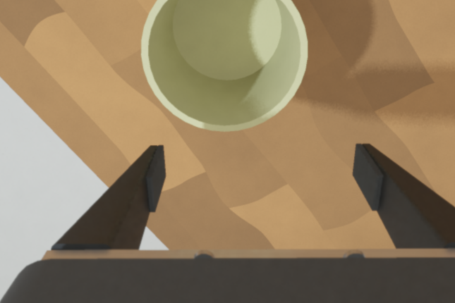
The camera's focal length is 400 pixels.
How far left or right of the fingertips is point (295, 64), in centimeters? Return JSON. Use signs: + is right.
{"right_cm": 1.8}
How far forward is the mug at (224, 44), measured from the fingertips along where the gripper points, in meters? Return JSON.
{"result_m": 0.102}
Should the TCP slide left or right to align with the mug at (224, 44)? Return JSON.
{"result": "left"}
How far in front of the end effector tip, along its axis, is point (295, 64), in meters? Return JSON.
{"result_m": 0.037}
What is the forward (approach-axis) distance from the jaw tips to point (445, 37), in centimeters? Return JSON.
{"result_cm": 10.5}
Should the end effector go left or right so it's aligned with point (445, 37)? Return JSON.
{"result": "right"}
